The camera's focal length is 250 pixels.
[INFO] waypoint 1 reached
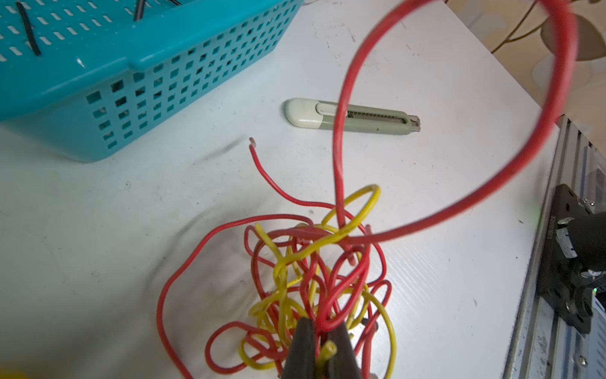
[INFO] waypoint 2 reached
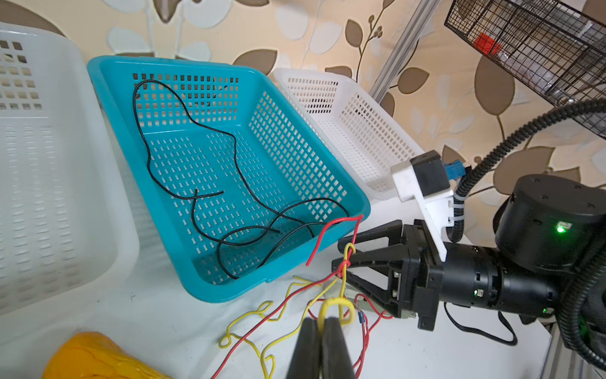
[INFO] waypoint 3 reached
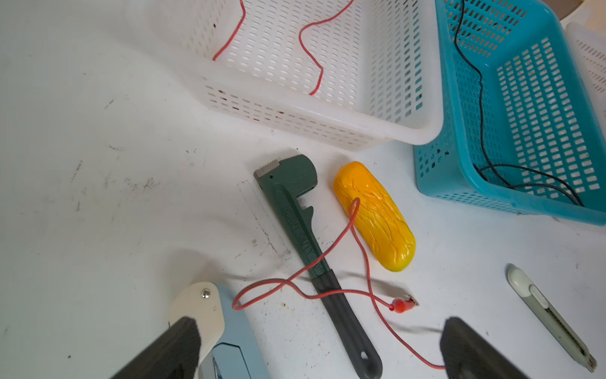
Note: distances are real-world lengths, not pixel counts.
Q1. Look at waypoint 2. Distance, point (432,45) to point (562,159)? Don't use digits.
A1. Forty-one centimetres.

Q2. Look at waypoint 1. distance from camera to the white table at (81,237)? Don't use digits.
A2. Sixteen centimetres.

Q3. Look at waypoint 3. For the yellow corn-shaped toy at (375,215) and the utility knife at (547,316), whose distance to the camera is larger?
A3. The utility knife.

